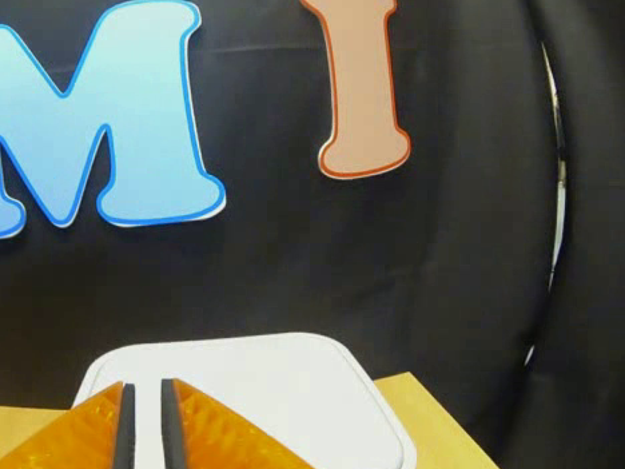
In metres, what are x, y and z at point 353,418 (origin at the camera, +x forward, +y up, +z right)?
(0.261, -0.135, 0.038)

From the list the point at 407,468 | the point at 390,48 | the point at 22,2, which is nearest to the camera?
the point at 407,468

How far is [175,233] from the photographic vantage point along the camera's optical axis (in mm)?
495

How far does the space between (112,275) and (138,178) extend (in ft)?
0.473

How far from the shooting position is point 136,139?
44.2cm

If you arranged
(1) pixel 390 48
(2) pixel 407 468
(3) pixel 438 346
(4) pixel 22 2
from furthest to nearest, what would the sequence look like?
(3) pixel 438 346 → (1) pixel 390 48 → (4) pixel 22 2 → (2) pixel 407 468

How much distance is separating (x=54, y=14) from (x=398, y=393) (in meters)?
0.834

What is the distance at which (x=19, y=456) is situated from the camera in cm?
7.6

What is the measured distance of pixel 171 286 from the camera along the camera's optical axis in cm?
51.2

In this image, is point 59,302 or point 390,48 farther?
point 390,48

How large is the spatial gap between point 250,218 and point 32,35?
0.378m

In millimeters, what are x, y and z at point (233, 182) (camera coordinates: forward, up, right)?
(507, 71, -95)

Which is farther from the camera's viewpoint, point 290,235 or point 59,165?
point 290,235

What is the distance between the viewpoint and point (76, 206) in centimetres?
43.5

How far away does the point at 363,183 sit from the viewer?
1.944ft

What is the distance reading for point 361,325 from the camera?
67.8cm

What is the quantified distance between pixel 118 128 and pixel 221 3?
0.742 feet

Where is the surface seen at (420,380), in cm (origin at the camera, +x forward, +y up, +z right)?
(75.9, -30.4, 22.8)

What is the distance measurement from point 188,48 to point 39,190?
26.6 centimetres

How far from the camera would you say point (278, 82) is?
0.502 metres

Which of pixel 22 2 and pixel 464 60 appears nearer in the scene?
pixel 22 2

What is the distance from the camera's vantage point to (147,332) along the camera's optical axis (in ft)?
1.697

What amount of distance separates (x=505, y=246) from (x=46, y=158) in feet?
2.296
